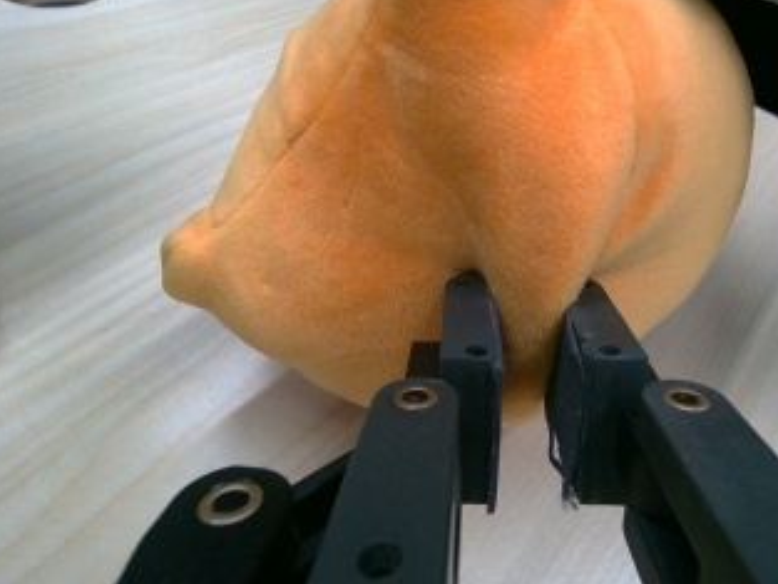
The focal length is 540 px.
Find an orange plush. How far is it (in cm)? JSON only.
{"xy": [500, 132], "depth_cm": 8.4}
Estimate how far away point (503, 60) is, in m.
0.083
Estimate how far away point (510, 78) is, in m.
0.083
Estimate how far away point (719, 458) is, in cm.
6.0
